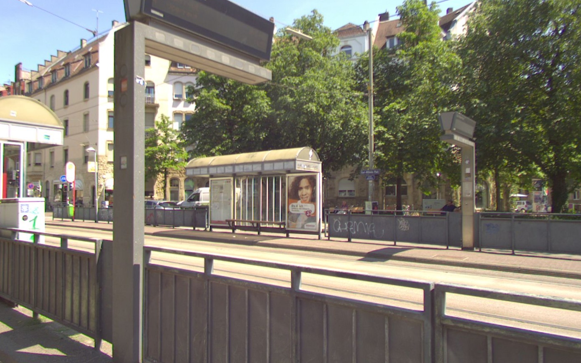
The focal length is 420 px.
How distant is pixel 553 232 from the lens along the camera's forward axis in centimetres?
997

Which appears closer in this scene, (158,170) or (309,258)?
(309,258)

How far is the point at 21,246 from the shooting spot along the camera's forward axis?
453 cm

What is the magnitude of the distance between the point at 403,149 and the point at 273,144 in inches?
312

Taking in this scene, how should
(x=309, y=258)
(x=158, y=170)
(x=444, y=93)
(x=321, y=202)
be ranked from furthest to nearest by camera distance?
1. (x=158, y=170)
2. (x=444, y=93)
3. (x=321, y=202)
4. (x=309, y=258)

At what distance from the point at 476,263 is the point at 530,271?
3.02ft

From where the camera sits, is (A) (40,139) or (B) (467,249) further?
(B) (467,249)

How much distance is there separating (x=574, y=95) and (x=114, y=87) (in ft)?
66.1

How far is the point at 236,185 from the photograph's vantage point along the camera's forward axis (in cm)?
1591

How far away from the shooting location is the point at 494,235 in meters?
10.7

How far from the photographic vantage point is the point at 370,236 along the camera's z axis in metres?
12.5

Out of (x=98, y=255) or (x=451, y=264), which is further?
(x=98, y=255)

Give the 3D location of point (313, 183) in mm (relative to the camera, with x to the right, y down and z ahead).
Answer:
(722, 62, 13648)

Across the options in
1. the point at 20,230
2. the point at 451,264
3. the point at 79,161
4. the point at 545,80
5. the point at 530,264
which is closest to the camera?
the point at 20,230

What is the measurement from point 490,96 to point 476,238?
1332cm

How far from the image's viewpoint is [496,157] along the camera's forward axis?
67.1 ft

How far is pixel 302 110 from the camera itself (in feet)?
81.8

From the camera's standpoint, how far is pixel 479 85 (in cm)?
1851

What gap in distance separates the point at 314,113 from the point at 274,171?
32.9ft

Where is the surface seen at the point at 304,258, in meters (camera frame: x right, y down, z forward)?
(0.34, 1.87, 10.53)

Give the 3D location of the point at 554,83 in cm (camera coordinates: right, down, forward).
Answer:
(1082, -395, 1853)

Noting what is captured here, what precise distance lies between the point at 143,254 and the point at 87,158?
37.3m

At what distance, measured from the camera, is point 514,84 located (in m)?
20.5
